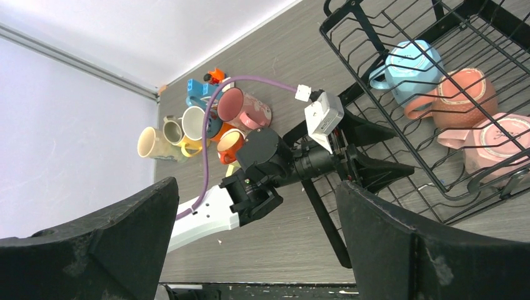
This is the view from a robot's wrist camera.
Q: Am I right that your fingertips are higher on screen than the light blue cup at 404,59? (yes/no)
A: No.
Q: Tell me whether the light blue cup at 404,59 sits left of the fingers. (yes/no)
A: No.
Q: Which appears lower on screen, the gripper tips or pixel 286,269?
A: Pixel 286,269.
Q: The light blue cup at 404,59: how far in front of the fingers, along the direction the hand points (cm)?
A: ~27.4 cm.
